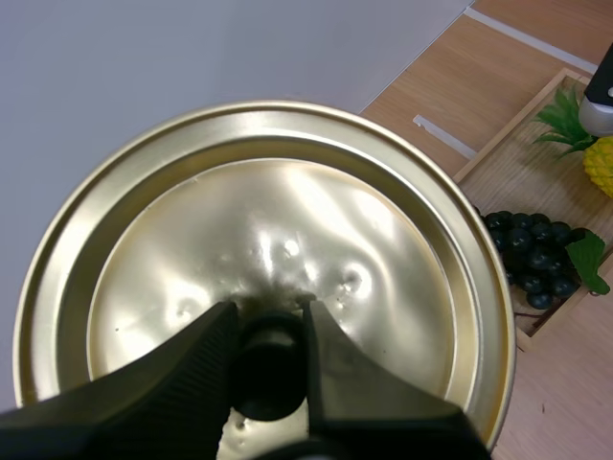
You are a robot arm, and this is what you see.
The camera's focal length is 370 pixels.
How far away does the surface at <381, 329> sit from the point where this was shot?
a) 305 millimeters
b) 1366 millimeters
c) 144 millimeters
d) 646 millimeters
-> c
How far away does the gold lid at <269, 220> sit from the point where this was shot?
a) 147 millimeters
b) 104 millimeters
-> a
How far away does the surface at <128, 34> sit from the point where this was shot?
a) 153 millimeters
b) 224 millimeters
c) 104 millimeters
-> b
